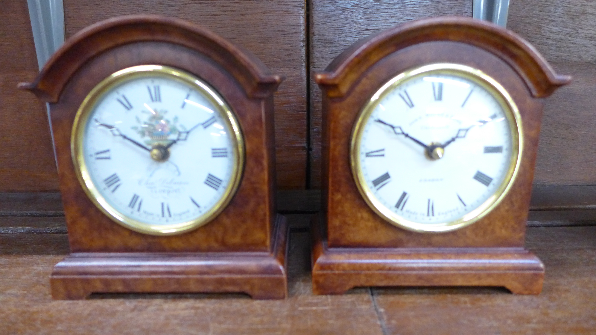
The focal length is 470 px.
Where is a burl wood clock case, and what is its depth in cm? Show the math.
Position in the image: (163, 161)
Edge pixels: (120, 18), (204, 290)
Apparent size = sqrt((204 - 120)^2 + (290 - 18)^2) = 285 px
Real size: about 16.1 cm
Depth = focal length * real size / apparent size = 470 * 16.1 / 285 = 26.6 cm
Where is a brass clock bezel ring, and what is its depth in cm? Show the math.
Position in the image: (87, 177)
Edge pixels: (81, 104), (233, 193)
Apparent size = sqrt((233 - 81)^2 + (193 - 104)^2) = 176 px
Real size: about 9.8 cm
Depth = focal length * real size / apparent size = 470 * 9.8 / 176 = 26.2 cm
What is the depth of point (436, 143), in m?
0.26
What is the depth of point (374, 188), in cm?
26.8
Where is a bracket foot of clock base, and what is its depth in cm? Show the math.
Position in the image: (177, 272)
Edge pixels: (50, 279), (286, 266)
Apparent size = sqrt((286 - 50)^2 + (279 - 266)^2) = 236 px
Real size: about 13.6 cm
Depth = focal length * real size / apparent size = 470 * 13.6 / 236 = 27.1 cm
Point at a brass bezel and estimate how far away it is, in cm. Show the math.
Position in the image: (491, 199)
Edge pixels: (365, 200), (509, 95)
Apparent size = sqrt((509 - 365)^2 + (200 - 95)^2) = 178 px
Real size: about 10.0 cm
Depth = focal length * real size / apparent size = 470 * 10.0 / 178 = 26.4 cm
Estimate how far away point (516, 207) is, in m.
0.27
